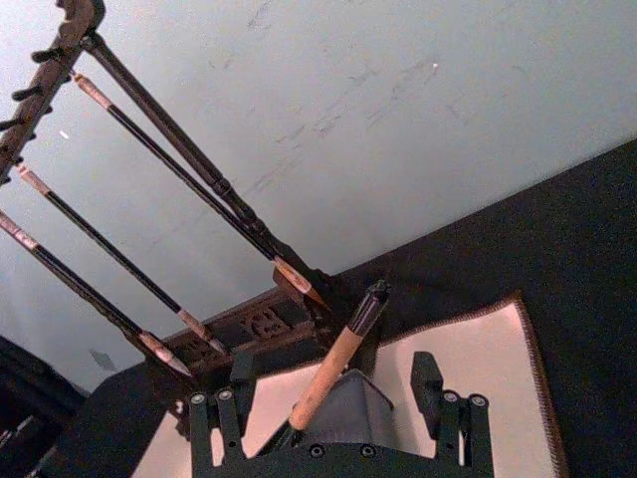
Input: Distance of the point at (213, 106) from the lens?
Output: 42.9cm
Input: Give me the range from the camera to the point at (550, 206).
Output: 34.8cm
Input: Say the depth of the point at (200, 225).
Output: 54.5cm
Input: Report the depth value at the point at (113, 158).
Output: 50.8cm
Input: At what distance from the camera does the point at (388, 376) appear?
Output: 32.4cm
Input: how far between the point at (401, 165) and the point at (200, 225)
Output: 28.8cm
